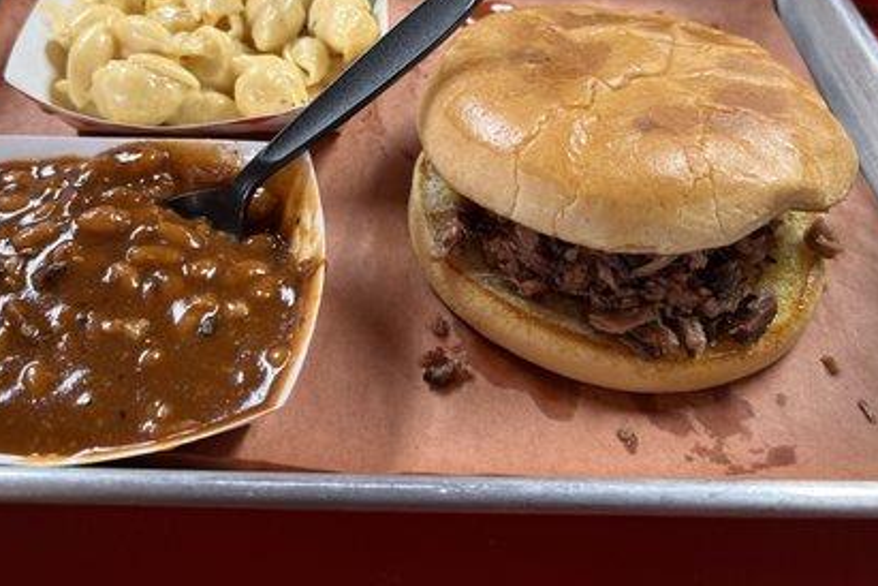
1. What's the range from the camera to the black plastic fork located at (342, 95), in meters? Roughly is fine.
That's 0.37 meters.
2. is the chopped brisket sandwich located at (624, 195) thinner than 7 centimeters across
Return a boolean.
False
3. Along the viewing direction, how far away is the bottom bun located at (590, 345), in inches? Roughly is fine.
I'd say 14 inches.
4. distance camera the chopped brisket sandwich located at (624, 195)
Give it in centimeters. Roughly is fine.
That's 33 centimeters.
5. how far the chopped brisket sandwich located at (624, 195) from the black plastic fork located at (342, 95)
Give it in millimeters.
Roughly 89 millimeters.
